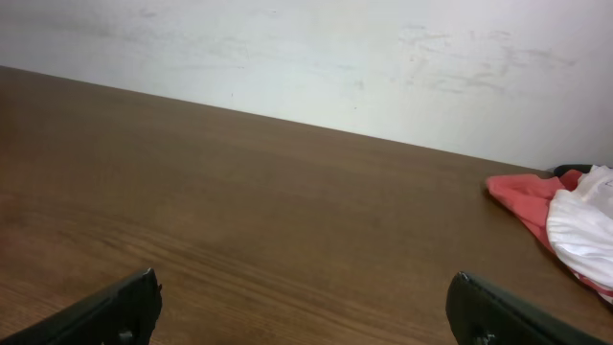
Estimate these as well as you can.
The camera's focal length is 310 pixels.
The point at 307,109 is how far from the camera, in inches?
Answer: 25.0
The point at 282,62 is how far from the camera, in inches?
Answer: 23.7
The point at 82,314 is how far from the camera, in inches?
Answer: 2.5
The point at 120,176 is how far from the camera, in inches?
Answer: 17.1
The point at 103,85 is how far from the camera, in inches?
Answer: 29.5
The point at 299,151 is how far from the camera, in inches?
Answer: 21.4
